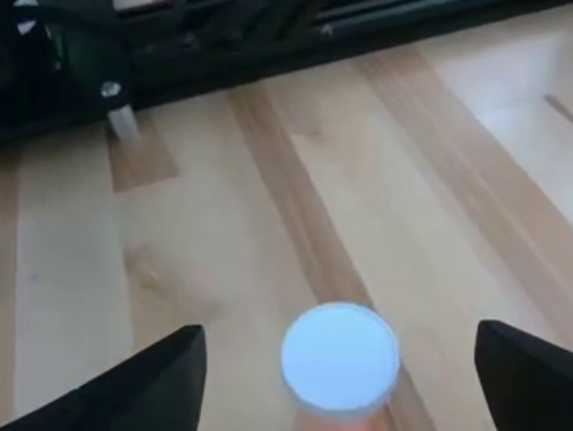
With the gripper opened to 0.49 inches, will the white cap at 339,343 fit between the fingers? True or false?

false

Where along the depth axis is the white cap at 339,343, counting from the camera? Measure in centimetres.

Its depth is about 11.1 centimetres.

